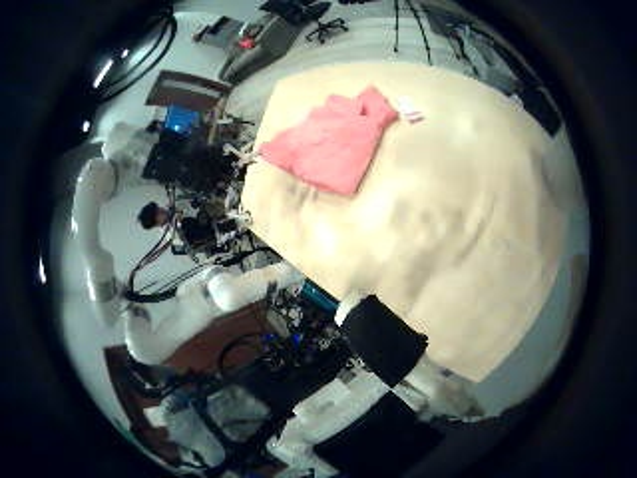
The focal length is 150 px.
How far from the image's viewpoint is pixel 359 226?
377 millimetres

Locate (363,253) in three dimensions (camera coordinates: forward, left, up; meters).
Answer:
(0.376, -0.129, -0.049)

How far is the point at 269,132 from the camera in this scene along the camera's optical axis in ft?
1.841

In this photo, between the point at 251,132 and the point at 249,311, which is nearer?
the point at 249,311

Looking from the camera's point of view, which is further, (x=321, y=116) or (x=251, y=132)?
(x=251, y=132)

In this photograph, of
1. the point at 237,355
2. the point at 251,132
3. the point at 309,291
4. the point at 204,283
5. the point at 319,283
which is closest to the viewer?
the point at 204,283

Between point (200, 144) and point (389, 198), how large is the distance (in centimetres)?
40.7

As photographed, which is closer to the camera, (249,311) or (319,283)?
(319,283)

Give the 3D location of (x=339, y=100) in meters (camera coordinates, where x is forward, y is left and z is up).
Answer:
(0.342, -0.076, 0.395)

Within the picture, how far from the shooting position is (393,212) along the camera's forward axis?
0.324 m

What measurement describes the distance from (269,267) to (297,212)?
0.214 meters

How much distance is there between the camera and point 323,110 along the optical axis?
0.371 meters

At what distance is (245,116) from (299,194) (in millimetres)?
2770

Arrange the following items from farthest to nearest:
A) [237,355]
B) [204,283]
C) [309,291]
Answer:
1. [237,355]
2. [309,291]
3. [204,283]

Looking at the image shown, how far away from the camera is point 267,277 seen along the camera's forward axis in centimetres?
46.1

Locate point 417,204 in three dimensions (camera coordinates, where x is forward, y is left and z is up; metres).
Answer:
(0.289, -0.230, 0.069)

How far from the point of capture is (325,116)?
0.367m

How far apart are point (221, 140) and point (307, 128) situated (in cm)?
116.8

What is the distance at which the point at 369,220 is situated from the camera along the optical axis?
0.360 meters

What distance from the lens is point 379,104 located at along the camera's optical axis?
281 millimetres

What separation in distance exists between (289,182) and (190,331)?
0.553 meters

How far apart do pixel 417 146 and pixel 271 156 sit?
387 millimetres

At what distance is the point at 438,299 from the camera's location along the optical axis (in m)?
0.265
